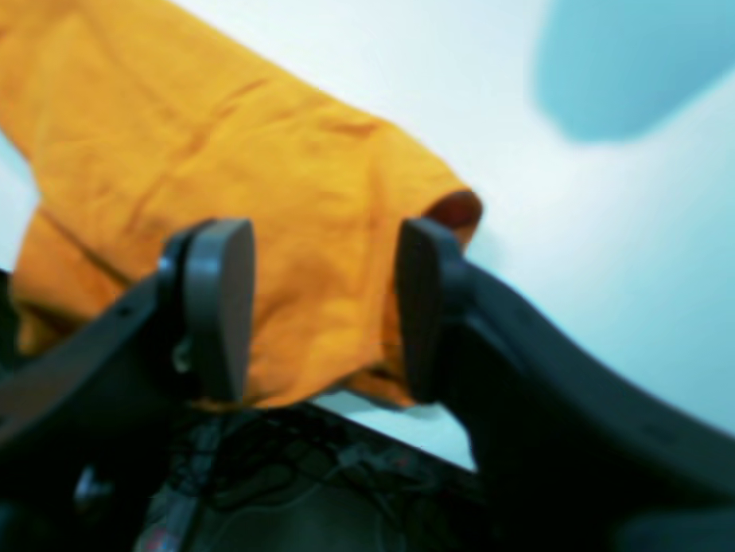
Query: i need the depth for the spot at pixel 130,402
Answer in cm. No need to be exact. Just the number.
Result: 7
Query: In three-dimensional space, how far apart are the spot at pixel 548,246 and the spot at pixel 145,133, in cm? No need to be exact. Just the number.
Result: 21
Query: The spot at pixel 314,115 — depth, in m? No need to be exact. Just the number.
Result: 0.22
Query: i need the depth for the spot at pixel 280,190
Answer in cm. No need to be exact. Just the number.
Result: 21
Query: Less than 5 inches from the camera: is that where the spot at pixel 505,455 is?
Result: yes
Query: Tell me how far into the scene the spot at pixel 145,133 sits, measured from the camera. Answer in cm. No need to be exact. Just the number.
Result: 22
